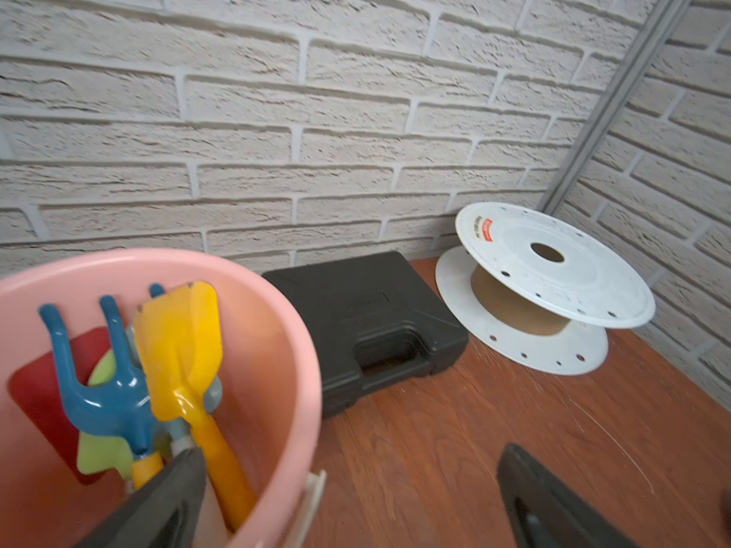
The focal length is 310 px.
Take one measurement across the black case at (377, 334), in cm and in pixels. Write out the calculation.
Real size: about 17.7 cm
Edge pixels: (346, 259), (397, 382)
Size in pixels = sqrt((397 - 346)^2 + (382 - 259)^2) = 133 px
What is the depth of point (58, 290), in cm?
20.7
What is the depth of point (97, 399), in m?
0.203
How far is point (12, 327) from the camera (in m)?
0.193
